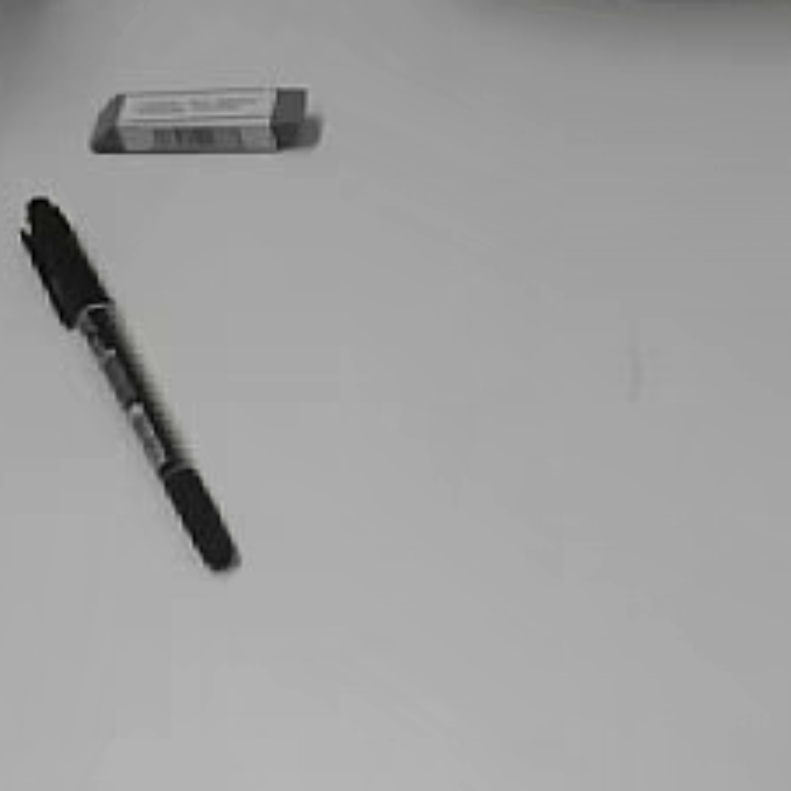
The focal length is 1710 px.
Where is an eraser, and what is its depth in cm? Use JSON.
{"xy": [218, 120], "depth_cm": 49.1}
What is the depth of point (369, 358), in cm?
45.0
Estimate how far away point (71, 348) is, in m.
0.46
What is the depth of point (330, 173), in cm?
49.0
